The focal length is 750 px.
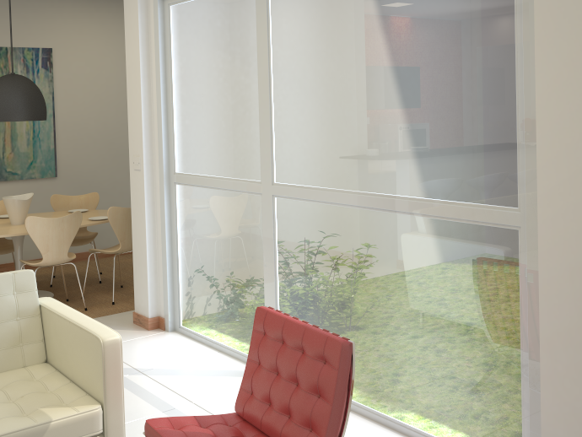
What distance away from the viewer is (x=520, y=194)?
3.38 meters

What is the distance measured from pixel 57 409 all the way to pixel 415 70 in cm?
235

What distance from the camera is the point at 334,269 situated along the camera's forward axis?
176 inches

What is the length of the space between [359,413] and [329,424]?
1.38m

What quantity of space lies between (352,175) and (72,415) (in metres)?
1.92

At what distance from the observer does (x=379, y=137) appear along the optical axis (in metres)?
4.04

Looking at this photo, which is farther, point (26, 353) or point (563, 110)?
point (26, 353)

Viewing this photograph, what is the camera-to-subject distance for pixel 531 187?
3.26 meters

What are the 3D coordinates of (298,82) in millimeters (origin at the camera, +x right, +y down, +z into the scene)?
(45, -835, 4529)

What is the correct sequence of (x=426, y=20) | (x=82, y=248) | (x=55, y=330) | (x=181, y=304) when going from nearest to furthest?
(x=426, y=20) < (x=55, y=330) < (x=181, y=304) < (x=82, y=248)

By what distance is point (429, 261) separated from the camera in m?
3.86

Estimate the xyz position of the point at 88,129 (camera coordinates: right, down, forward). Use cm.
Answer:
(-243, -107, 887)

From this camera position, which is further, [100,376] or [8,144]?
[8,144]

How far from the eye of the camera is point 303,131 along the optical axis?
4.54 metres

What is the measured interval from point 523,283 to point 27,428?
2246 mm

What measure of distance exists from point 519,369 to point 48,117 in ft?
21.6

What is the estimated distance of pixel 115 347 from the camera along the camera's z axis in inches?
137

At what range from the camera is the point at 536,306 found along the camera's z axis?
332 cm

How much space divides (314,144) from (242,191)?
85 centimetres

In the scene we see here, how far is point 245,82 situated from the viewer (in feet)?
16.3

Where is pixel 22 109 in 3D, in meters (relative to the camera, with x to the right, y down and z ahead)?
(-2.48, -1.00, 6.76)

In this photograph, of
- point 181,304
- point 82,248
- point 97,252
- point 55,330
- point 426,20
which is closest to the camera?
point 426,20

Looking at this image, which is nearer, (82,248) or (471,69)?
(471,69)
